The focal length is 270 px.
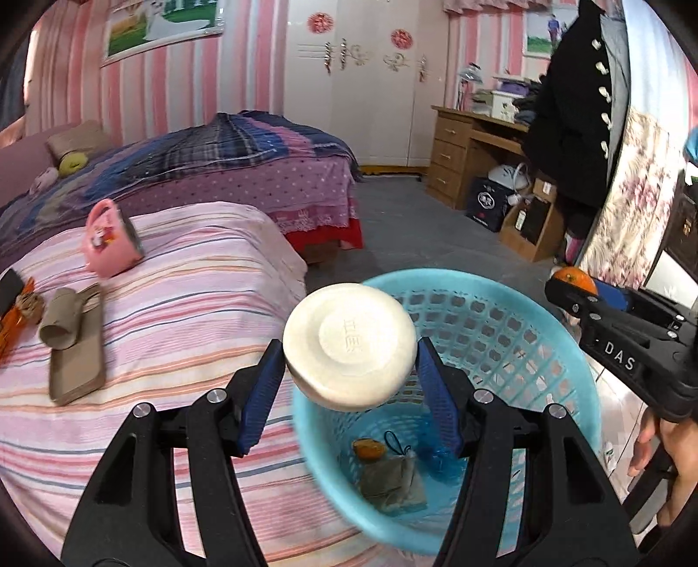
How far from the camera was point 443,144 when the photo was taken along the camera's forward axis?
174.7 centimetres

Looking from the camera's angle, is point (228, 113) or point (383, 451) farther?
point (228, 113)

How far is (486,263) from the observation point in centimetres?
125.2

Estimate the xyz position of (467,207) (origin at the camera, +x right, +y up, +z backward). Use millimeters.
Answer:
(836, 492, -1732)

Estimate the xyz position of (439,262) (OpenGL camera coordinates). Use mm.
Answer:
(428, 70, -1227)

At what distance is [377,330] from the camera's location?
0.112 meters

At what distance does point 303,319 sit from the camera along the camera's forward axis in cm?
11.5

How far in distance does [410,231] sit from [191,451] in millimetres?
1496

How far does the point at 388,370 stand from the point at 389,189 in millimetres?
2112

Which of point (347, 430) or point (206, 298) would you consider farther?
point (347, 430)

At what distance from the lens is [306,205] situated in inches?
34.10

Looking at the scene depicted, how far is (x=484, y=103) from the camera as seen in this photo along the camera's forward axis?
1588 mm

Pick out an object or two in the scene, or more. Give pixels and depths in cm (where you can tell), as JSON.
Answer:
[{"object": "striped bed", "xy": [175, 305], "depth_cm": 19.9}, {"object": "cardboard tube", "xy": [61, 325]}, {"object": "grey-green pouch", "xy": [393, 484], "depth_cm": 25.1}, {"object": "light blue plastic basket", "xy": [436, 279], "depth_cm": 26.1}, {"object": "pink mug", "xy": [111, 240]}, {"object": "flat brown case", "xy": [79, 367]}]

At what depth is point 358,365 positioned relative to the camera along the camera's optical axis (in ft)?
0.338

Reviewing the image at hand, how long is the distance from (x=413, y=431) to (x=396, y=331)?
31.2 centimetres

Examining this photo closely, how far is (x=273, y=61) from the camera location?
6.279 ft

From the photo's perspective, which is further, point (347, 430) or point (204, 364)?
point (347, 430)

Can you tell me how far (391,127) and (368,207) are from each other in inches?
41.78
